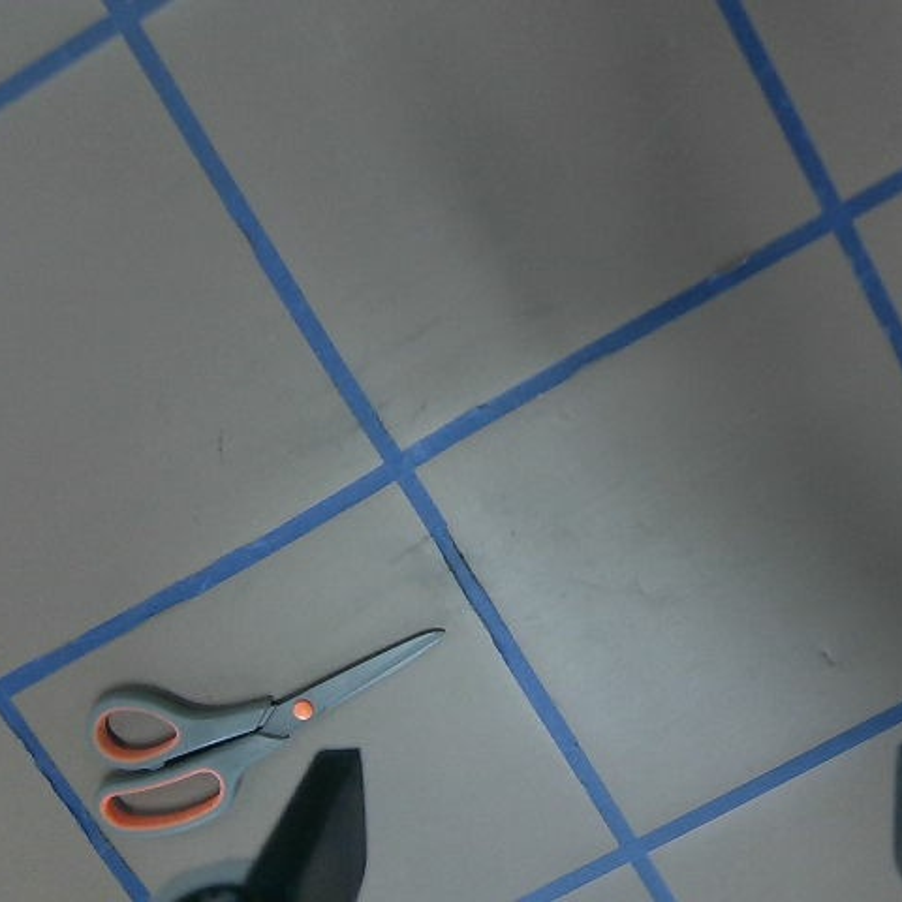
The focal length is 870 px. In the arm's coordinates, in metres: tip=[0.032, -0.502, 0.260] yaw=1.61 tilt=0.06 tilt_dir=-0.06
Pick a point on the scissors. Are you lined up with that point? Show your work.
Scissors: at (215, 743)
Going straight down, the gripper lands at: (584, 479)
Offset right in the image ≈ -0.192 m
Offset up in the image ≈ -0.137 m
Image right, in the arm's axes = (cos(yaw), sin(yaw)) = (cos(1.61), sin(1.61)) = (-0.039, 0.999)
Image up, in the arm's axes = (-sin(yaw), cos(yaw)) = (-0.999, -0.039)
Move = offset right × image right + offset up × image up = -0.192 × (-0.039, 0.999) + (-0.137) × (-0.999, -0.039) = (0.144, -0.186) m
New position = tip + move = (0.032, -0.502) + (0.144, -0.186) = (0.176, -0.688) m
Length of the move = √(0.144² + (-0.186)²) = 0.235 m
Lined up (within 0.02 m)? 0.235 ≥ 0.02, so no
